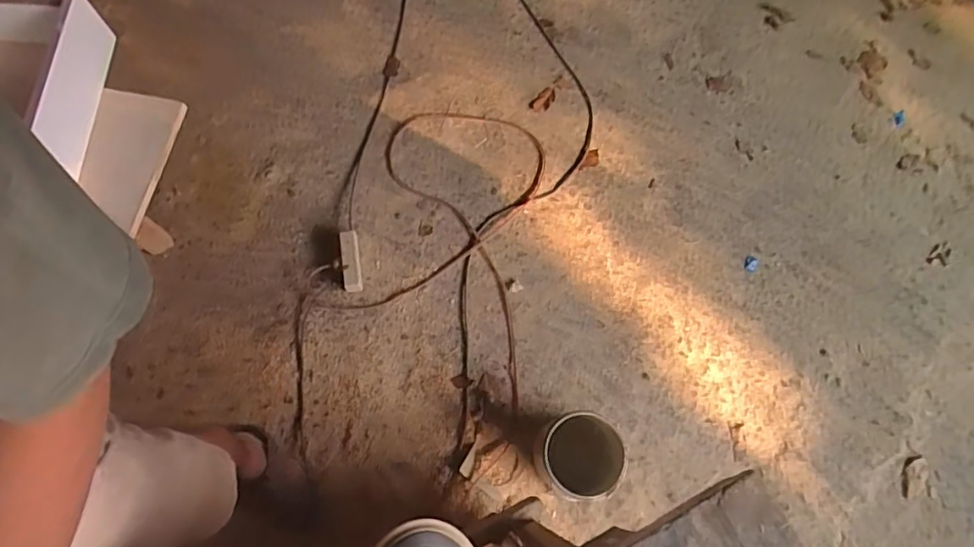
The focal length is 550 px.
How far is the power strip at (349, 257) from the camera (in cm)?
141.4
